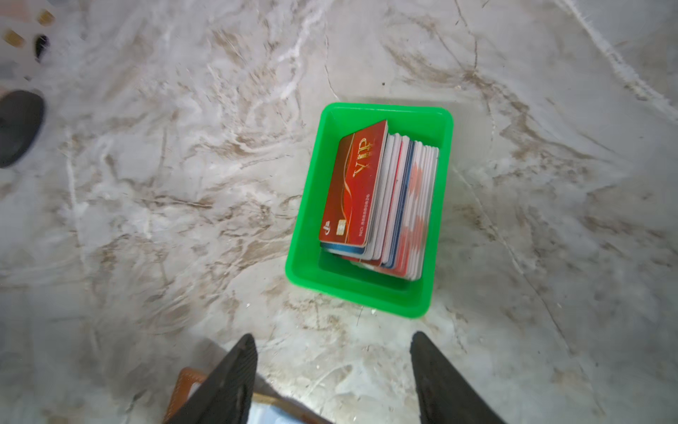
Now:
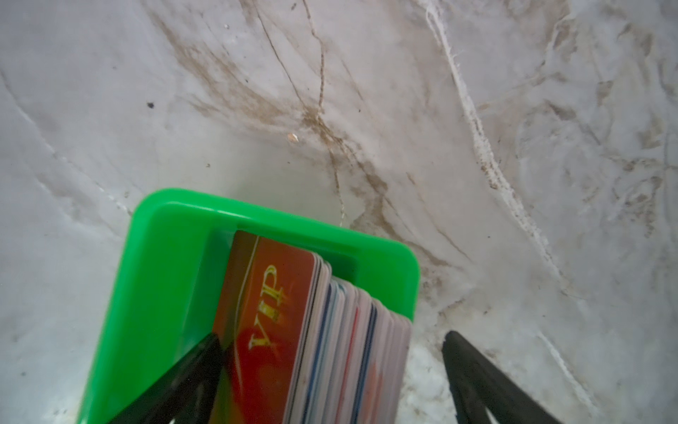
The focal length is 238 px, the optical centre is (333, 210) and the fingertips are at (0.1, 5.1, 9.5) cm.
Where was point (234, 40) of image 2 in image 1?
[423, 47]
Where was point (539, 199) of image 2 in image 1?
out of view
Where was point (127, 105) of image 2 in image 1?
[373, 85]
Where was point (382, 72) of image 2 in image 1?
[520, 41]
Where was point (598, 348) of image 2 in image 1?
out of view
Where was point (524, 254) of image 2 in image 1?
out of view
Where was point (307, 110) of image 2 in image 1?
[466, 72]
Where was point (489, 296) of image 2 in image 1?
[647, 185]
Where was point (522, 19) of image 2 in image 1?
out of view
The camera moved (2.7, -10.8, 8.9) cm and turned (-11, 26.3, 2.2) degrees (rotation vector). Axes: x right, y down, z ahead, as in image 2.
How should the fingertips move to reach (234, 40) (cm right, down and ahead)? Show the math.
Same point in image 1: (423, 47)
Lens distortion: small
With the camera's turn undone = (423, 47) rotated by (11, -26.3, -2.2) degrees = (307, -19)
Shift in x = 307 − 234 = 73 px
Pixels from centre = 307 − 333 = -26 px
Depth = (focal length × move right − pixels from centre × move ahead) / shift = (238 × 2.7 − (-26) × 8.9) / 73 = (642.6 − (-231.4)) / 73 = 874 / 73 = 12.0 cm
Right of the camera ≈ -5.0 cm
Down from the camera ≈ -8.0 cm
From the fingertips = (right, down, depth) − fingertips = (-5.0, -8.0, 12.0) − (0.1, 5.1, 9.5) = (-5.1, -13.1, 2.5) cm
Is that point where the fingertips would close? no
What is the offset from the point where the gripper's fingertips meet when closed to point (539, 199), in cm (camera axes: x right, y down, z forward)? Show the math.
Same point in image 1: out of view, so can't triangulate
Estimated depth ≈ 15.1 cm
Right of the camera = (x − centre x) × depth / focal length = (539 − 333) × 15.1 / 238 = 13.1 cm
Down from the camera = (y − centre y) × depth / focal length = (199 − 210) × 15.1 / 238 = -0.7 cm
From the fingertips = (right, down, depth) − fingertips = (13.1, -0.7, 15.1) − (0.1, 5.1, 9.5) = (13.0, -5.8, 5.6) cm
Is that point where the fingertips would close? no
